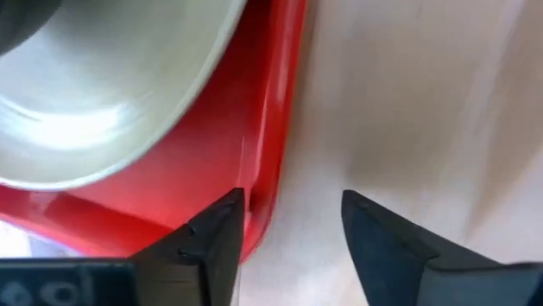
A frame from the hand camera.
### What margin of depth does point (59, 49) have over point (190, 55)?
2.2 centimetres

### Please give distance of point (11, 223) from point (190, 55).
15.2 centimetres

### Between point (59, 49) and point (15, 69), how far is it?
3.2 centimetres

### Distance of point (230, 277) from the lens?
8.5 centimetres

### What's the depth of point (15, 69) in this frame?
14.3 centimetres

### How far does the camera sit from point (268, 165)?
11.6 centimetres

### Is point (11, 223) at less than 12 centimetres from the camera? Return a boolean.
false

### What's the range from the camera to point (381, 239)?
7.5 centimetres

